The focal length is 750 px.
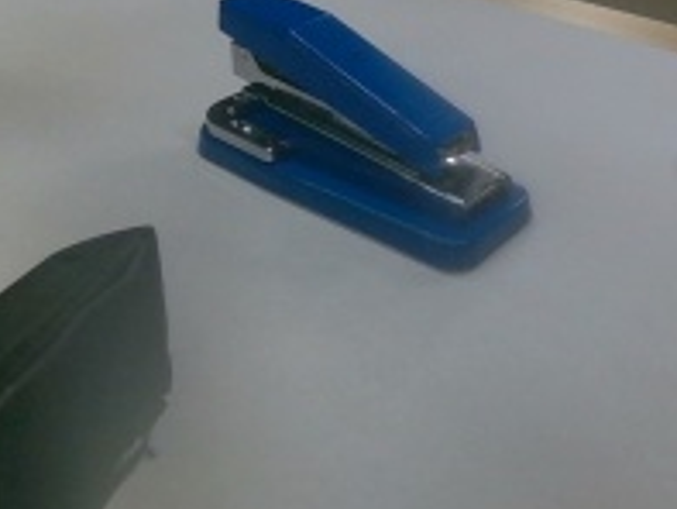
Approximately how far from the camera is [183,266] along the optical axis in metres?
0.251

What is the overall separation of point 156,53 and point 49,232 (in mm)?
154

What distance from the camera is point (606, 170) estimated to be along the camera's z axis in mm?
286

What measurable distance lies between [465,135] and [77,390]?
189 mm

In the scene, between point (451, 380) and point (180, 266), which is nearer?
point (451, 380)

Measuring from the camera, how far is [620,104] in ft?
1.084

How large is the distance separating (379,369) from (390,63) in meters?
0.111

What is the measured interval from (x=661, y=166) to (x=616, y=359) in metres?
0.115

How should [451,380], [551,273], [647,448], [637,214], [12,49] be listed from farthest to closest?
1. [12,49]
2. [637,214]
3. [551,273]
4. [451,380]
5. [647,448]

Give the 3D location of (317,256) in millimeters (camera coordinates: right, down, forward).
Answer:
(-6, 0, 251)

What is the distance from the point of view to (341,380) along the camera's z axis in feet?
0.684

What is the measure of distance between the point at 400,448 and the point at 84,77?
26.0cm

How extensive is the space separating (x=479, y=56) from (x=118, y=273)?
0.325 meters

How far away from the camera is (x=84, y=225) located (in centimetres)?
27.2

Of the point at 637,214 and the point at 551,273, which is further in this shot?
the point at 637,214

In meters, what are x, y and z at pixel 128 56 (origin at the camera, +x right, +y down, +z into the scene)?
(-0.103, -0.100, 0.386)

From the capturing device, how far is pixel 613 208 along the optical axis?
10.44 inches

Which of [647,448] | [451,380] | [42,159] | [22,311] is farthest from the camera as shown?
[42,159]

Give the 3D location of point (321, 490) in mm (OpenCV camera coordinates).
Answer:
(-3, 55, 182)

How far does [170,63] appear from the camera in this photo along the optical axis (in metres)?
0.380

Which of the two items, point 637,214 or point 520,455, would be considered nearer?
point 520,455

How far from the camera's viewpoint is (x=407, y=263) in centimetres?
24.6

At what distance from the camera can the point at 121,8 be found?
44.3 centimetres
